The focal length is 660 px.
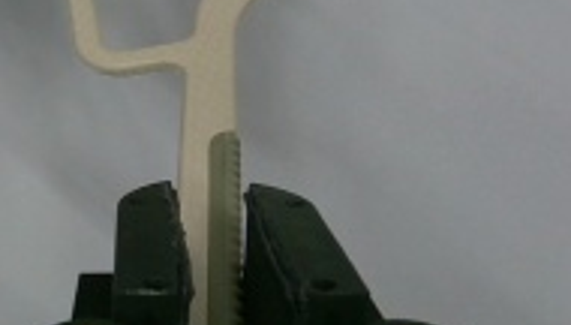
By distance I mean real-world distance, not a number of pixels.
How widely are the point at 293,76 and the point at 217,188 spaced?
11.8cm

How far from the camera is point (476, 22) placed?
0.240 m

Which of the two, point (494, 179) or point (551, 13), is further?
point (551, 13)

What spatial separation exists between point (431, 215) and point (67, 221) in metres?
0.105

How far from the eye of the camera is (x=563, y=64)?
0.237 meters

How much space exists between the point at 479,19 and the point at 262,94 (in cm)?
8.2

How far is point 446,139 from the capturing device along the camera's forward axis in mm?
215

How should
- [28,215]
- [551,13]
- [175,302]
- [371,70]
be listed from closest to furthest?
[175,302], [28,215], [371,70], [551,13]

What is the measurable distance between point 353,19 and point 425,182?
6.3 centimetres

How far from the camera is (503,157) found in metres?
0.216

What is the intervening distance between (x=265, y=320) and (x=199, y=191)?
2.7 cm

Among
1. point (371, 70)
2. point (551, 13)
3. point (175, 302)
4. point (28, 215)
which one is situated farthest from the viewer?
point (551, 13)

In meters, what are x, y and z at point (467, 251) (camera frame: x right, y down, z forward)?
(0.050, 0.025, 0.198)

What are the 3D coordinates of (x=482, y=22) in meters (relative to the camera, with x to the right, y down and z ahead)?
(0.064, -0.047, 0.241)

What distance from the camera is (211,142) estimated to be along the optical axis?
11.0cm

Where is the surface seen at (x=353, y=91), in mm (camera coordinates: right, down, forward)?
(20, -22, 218)

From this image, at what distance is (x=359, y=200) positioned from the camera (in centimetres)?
19.9

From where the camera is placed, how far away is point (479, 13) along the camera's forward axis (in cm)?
24.2

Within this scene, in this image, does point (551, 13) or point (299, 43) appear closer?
point (299, 43)

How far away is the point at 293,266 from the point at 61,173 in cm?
12.5

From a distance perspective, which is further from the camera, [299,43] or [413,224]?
[299,43]

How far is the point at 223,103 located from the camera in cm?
11.5

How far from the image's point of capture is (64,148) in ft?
0.619
